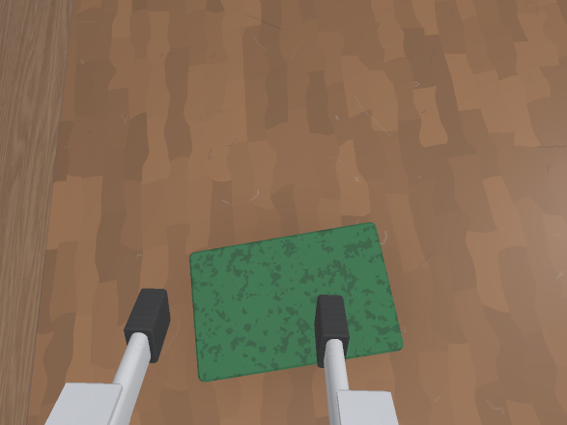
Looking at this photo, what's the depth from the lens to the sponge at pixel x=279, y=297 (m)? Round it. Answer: 0.18 metres.
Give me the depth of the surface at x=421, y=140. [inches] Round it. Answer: 9 inches.
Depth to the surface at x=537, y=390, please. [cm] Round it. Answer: 19 centimetres.
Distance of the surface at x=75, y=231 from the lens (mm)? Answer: 234 millimetres.
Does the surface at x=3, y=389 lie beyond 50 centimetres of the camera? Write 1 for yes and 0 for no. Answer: 1
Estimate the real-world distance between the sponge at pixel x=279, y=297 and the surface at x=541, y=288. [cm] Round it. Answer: 13 centimetres.
